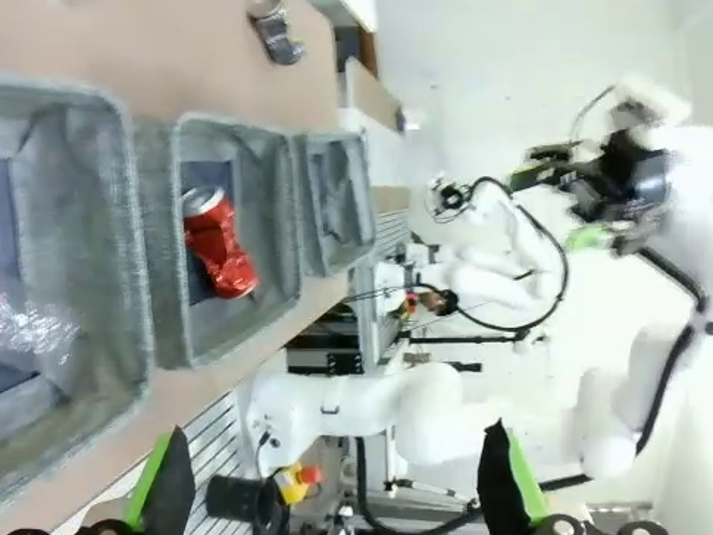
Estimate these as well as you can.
width of the crushed red can in scene:
50 mm
the crushed red can depth value:
520 mm
the crushed red can actual length:
128 mm
